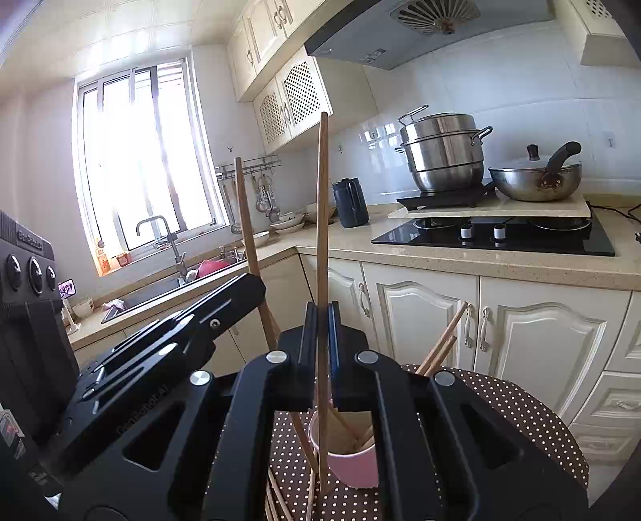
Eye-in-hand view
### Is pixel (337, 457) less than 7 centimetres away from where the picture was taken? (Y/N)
N

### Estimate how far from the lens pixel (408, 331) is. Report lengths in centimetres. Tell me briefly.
The distance from the camera to pixel (408, 331) is 74.2 centimetres.

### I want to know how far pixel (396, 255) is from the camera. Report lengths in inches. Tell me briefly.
The range from the camera to pixel (396, 255) is 26.4 inches.

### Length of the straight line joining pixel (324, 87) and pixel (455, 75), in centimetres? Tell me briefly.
The direct distance between pixel (324, 87) and pixel (455, 75) works out to 60.1 centimetres.

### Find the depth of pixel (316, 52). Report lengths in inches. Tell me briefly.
The z-distance from the camera to pixel (316, 52) is 27.7 inches.

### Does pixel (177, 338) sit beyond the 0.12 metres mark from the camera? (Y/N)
N

